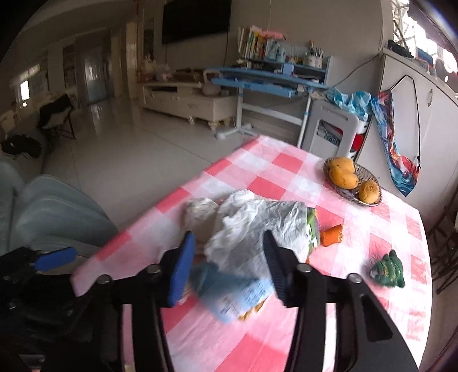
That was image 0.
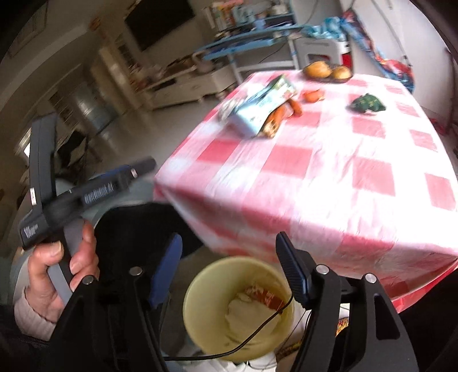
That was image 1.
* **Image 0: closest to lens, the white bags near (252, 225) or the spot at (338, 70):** The white bags near (252, 225).
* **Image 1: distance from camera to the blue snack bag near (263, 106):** 22 cm.
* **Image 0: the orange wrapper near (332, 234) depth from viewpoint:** 20 cm.
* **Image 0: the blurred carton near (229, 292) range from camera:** 12 cm.
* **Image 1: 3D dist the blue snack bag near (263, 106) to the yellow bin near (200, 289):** 37 cm.
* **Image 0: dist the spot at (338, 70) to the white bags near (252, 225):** 143 cm.
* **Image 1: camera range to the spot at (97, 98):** 311 cm.
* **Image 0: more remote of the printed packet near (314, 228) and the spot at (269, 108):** The spot at (269, 108).
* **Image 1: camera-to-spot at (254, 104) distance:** 22 cm.
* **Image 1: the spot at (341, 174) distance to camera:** 17 cm.
